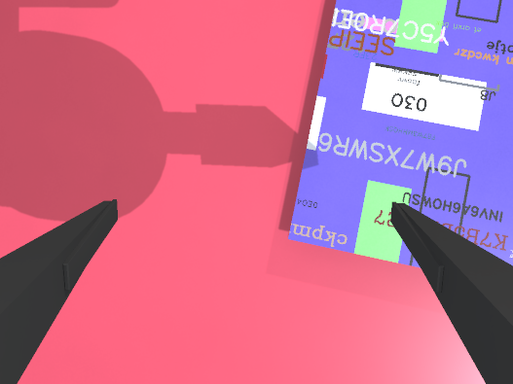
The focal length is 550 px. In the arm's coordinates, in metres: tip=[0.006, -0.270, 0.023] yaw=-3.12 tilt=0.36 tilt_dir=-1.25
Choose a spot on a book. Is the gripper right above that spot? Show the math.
Book: pixel (448, 92)
Spot straight below the gripper: (271, 208)
Gap right in the image ≈ 0.068 m
Gap up in the image ≈ 0.045 m
Image right, in the arm's axes = (cos(yaw), sin(yaw)) = (cos(-3.12), sin(-3.12)) = (-1.000, -0.022)
Image up, in the arm's axes = (-sin(yaw), cos(yaw)) = (0.022, -1.000)
Move = gap right × image right + gap up × image up = 0.068 × (-1.000, -0.022) + 0.045 × (0.022, -1.000) = (-0.067, -0.046) m
New position = tip + move = (0.006, -0.270) + (-0.067, -0.046) = (-0.061, -0.316) m
Length of the move = √((-0.067)² + (-0.046)²) = 0.081 m
Lined up (within 0.02 m)? 0.081 ≥ 0.02, so no
